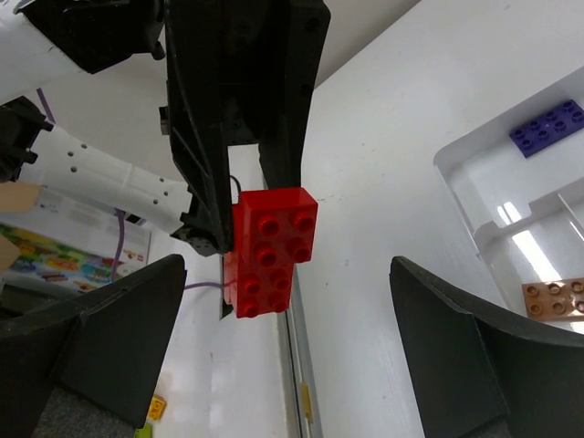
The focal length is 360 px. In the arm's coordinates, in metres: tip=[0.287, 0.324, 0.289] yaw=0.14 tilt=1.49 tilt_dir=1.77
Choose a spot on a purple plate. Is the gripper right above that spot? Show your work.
Purple plate: at (547, 128)
Going straight down, the gripper lands at: (481, 369)
Gap right in the image ≈ 0.129 m
Gap up in the image ≈ 0.213 m
Image right, in the arm's axes = (cos(yaw), sin(yaw)) = (cos(0.14), sin(0.14)) = (0.990, 0.140)
Image up, in the arm's axes = (-sin(yaw), cos(yaw)) = (-0.140, 0.990)
Move = gap right * image right + gap up * image up = 0.129 * (0.990, 0.140) + 0.213 * (-0.140, 0.990) = (0.098, 0.229) m
New position = tip + move = (0.287, 0.324) + (0.098, 0.229) = (0.385, 0.553) m
Length of the move = sqrt(0.098^2 + 0.229^2) = 0.249 m
Lined up (within 0.02 m)? 0.249 >= 0.02, so no
